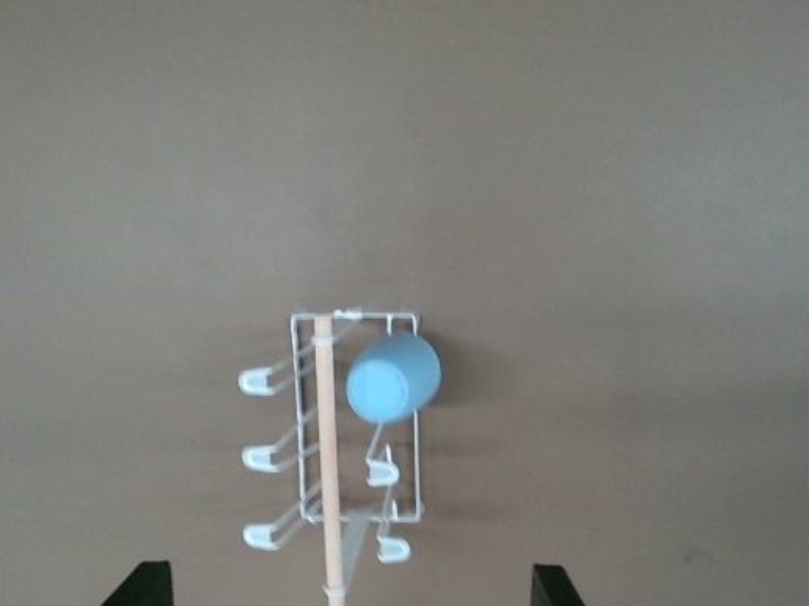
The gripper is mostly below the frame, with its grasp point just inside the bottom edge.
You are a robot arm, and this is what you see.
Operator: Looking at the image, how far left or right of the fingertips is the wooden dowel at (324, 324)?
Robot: left by 42 mm
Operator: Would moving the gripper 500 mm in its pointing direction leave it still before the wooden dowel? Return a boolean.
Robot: false
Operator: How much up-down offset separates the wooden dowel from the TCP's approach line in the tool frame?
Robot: up by 71 mm
